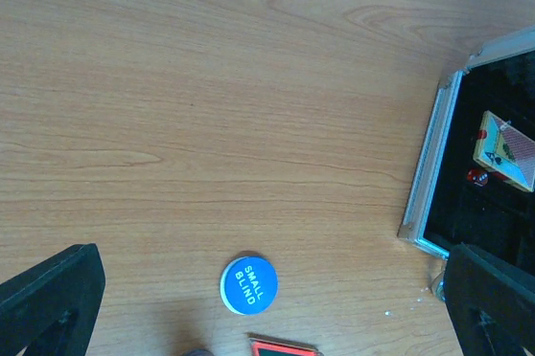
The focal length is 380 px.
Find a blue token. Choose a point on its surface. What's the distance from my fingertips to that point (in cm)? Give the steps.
Where the fingertips would meet: pixel (273, 266), depth ≈ 9.5 cm
Blue token: pixel (249, 280), depth ≈ 31.8 cm
Forward = object depth − fingertip depth = 31.8 − 9.5 = 22.3 cm
Right of the fingertips ≈ -1.8 cm
Down from the fingertips ≈ 9.2 cm
Straight-line distance = √(forward² + right² + down²) = √(22.3² + (-1.8)² + 9.2²) = 24.2 cm
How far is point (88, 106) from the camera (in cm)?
30.6
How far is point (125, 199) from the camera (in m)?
0.30
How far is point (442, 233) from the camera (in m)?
0.40
